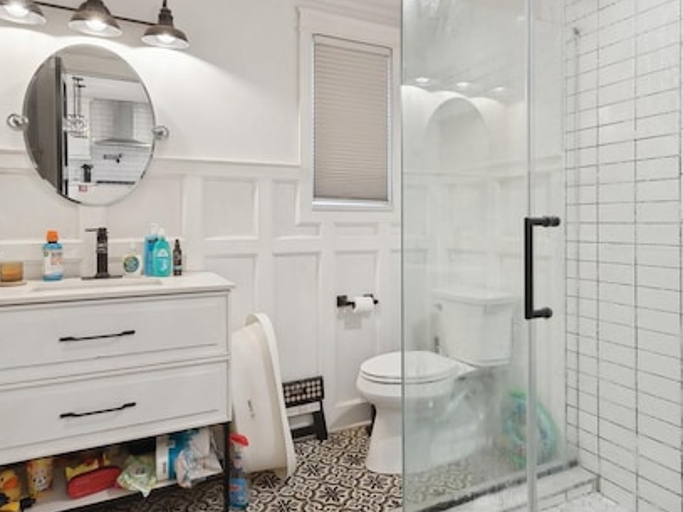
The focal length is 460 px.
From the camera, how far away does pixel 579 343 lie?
5.19ft

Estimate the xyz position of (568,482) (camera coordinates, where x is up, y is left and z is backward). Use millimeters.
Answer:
(-750, -757, -1617)

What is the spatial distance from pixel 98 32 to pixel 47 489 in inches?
72.7

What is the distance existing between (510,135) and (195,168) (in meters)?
1.48

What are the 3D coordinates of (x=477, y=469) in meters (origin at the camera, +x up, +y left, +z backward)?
(-0.72, -0.47, -1.65)

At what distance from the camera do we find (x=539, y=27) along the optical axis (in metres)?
1.32

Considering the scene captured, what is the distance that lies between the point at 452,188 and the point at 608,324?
2.21 feet

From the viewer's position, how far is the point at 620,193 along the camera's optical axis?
145 cm

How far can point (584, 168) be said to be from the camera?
4.86ft

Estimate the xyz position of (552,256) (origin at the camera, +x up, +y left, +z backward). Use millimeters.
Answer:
(5, -662, -1453)

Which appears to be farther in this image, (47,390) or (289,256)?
(289,256)

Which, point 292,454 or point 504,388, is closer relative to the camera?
point 504,388

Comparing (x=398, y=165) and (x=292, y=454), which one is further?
(x=398, y=165)

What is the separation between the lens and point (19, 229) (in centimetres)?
194

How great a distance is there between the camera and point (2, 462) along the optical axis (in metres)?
1.53

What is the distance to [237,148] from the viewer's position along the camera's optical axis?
231cm

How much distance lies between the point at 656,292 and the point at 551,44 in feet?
2.70

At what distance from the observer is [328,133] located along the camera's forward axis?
8.37 ft

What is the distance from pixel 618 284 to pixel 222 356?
1437 mm

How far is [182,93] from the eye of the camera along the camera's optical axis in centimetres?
217

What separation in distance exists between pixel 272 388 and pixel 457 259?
1015 mm

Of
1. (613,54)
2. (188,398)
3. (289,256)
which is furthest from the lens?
(289,256)

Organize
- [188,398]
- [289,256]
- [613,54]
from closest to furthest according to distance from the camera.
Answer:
[613,54]
[188,398]
[289,256]
